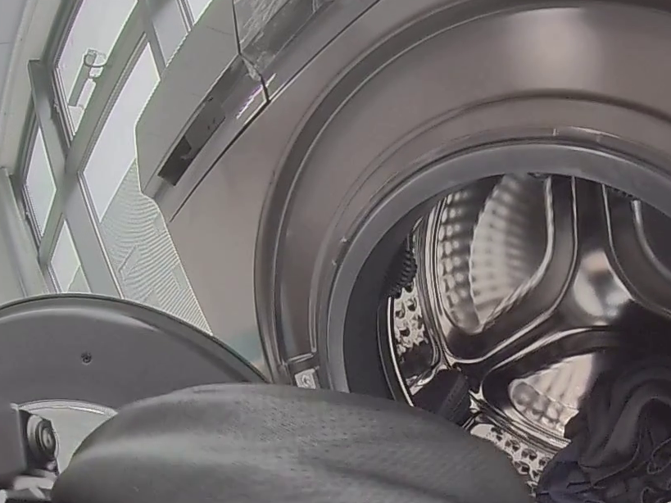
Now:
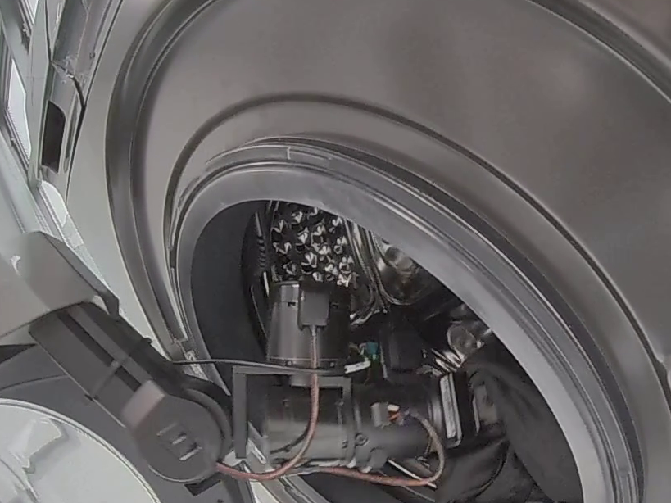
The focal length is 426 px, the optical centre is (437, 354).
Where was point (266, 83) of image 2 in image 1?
[535, 82]
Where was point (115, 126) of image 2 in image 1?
[309, 120]
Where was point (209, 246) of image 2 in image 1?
[389, 238]
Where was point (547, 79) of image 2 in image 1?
out of view
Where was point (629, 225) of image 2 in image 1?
out of view
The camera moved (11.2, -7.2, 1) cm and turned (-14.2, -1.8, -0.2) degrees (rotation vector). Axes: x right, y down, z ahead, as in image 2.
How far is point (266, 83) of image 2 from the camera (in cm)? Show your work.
Match in image 1: (535, 82)
Lens distortion: too large to triangulate
Depth ≈ 12.9 cm
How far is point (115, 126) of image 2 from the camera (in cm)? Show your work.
Match in image 1: (309, 120)
Lens distortion: too large to triangulate
Depth ≈ 19.1 cm
